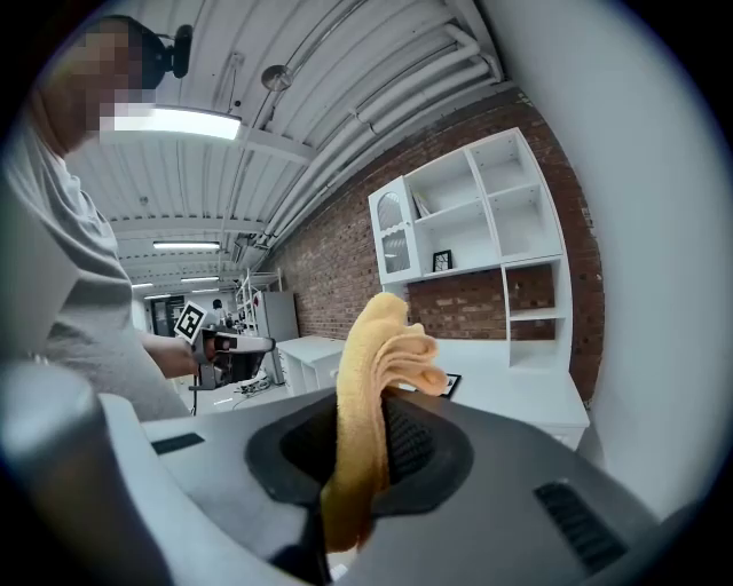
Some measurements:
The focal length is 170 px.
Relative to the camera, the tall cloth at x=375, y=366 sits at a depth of 3.8 in.
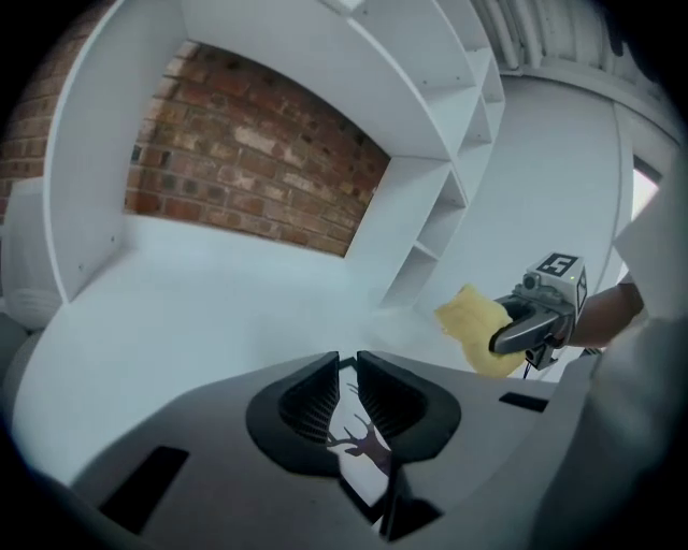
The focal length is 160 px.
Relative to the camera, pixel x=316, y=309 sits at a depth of 15.2 in.
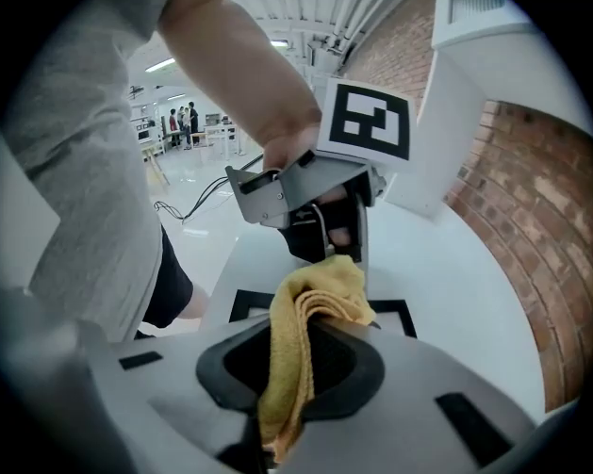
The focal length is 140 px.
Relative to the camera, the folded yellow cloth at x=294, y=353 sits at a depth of 2.8 in.
